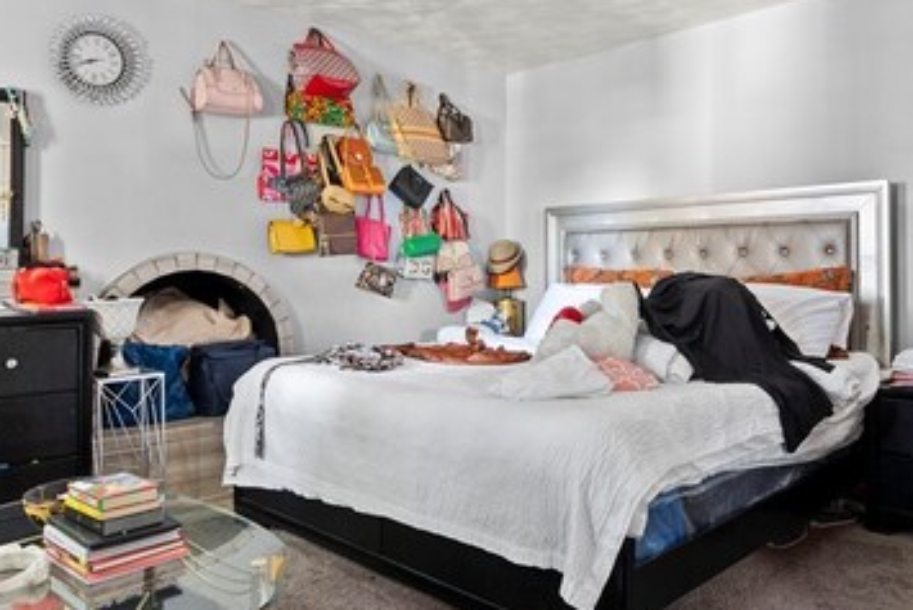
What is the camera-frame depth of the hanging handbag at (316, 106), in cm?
444.9
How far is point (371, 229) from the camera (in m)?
4.730
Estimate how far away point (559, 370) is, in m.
2.418
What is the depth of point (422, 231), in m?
4.938
